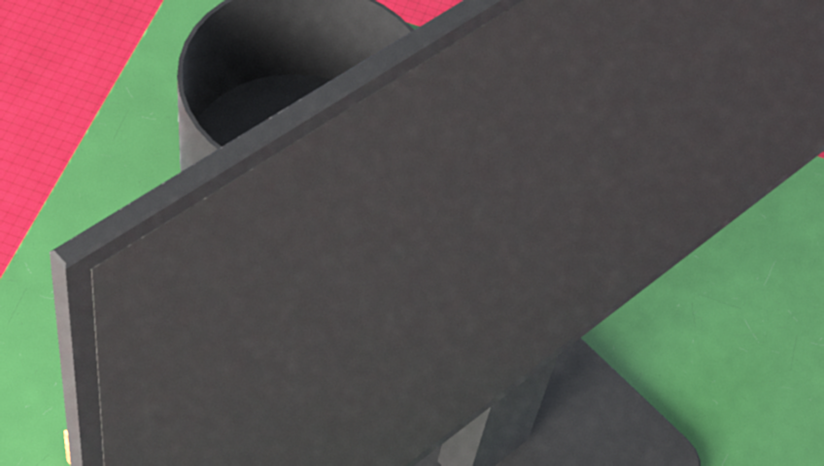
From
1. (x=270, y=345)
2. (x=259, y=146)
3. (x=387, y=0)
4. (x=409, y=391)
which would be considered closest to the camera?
(x=259, y=146)

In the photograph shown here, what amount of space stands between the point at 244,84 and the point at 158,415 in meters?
0.620

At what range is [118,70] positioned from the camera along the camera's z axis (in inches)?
88.92

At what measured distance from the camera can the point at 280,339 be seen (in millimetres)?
663

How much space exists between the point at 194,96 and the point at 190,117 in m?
0.093

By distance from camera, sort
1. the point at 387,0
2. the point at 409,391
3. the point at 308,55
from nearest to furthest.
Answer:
the point at 409,391 → the point at 308,55 → the point at 387,0

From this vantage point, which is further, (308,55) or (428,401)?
(308,55)

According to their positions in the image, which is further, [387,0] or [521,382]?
[387,0]

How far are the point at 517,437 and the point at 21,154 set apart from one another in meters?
1.258

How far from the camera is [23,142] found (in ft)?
7.130

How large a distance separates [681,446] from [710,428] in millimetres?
32

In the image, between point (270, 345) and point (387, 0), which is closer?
point (270, 345)

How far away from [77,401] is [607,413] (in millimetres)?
574

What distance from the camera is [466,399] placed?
89.2 centimetres

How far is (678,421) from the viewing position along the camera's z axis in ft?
3.646

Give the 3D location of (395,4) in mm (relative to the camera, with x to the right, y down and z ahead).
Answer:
(-22, -319, 2384)

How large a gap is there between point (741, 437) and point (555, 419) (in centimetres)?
12.5

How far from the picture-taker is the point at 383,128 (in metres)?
0.600

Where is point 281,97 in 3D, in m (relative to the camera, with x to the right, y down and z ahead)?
(-0.093, -0.097, 1.223)

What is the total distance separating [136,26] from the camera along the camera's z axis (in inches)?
90.78

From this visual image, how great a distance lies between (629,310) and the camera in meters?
1.157

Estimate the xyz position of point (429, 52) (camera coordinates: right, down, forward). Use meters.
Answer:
(0.006, -0.062, 0.586)

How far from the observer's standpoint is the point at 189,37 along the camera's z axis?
1126 mm
